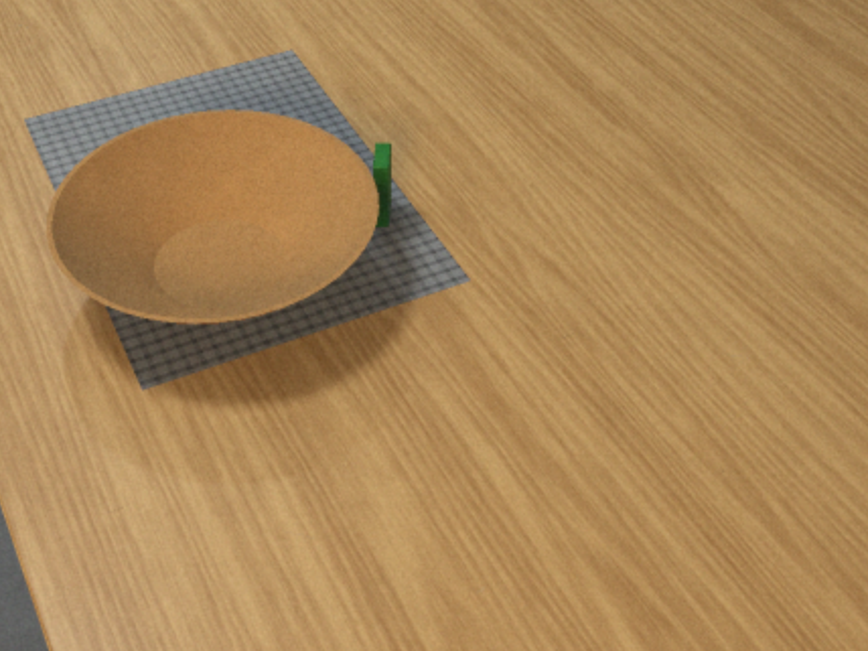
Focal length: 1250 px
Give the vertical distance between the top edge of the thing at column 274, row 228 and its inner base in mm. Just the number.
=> 57
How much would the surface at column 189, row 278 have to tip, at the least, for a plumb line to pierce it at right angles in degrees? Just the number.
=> 0
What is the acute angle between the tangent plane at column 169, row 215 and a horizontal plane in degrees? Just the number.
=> 36
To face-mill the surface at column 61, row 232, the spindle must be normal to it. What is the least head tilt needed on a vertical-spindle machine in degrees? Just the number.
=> 44
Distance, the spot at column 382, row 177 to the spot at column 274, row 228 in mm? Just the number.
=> 96
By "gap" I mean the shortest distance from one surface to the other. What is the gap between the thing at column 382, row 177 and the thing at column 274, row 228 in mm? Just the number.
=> 6
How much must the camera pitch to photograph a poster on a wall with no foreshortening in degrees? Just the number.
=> 45
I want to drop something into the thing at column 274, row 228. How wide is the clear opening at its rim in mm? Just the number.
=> 239
